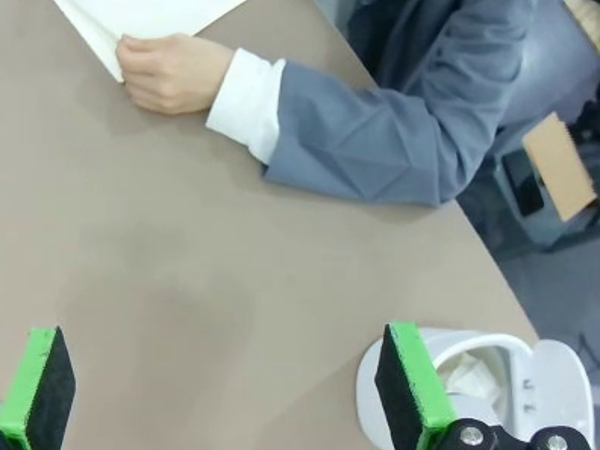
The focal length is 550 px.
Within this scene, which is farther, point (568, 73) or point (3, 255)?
point (568, 73)

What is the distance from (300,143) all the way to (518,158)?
917 mm

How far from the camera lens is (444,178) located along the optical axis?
1.746 ft

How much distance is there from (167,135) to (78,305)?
0.19 metres

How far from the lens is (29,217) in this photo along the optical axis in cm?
48.1

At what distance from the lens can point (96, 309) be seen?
0.49 metres

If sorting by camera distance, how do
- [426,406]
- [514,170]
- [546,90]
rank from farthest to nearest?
[546,90]
[514,170]
[426,406]

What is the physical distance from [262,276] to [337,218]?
97mm

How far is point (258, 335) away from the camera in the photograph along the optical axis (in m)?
0.53

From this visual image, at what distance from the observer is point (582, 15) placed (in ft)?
6.19

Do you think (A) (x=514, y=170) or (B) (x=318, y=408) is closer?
(B) (x=318, y=408)

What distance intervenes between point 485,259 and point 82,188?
1.446 ft

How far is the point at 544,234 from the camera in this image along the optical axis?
121.3 cm

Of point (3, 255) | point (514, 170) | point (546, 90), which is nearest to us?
point (3, 255)

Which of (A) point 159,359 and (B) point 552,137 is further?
(B) point 552,137

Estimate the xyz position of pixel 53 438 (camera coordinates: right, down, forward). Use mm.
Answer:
(-54, 48, 107)

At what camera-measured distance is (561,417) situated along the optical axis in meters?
0.39

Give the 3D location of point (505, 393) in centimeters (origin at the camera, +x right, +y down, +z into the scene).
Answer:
(19.1, 15.6, 47.3)

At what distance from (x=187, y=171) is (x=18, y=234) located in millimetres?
176

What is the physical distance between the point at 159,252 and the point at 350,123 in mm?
217

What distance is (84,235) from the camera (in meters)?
0.49

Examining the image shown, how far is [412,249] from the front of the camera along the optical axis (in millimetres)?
584

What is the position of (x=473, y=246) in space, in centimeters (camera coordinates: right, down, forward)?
(19.7, 2.5, 60.5)
